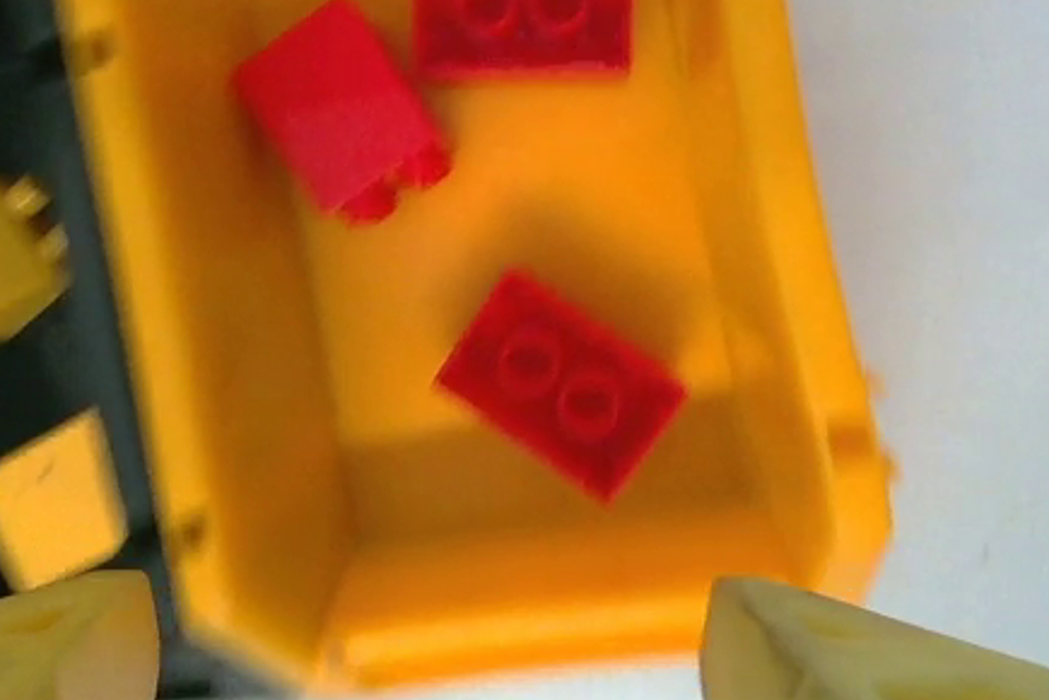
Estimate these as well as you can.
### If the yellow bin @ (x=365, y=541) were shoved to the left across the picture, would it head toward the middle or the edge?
the edge

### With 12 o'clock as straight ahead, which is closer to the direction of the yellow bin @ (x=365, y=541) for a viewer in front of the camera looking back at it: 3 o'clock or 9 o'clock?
3 o'clock

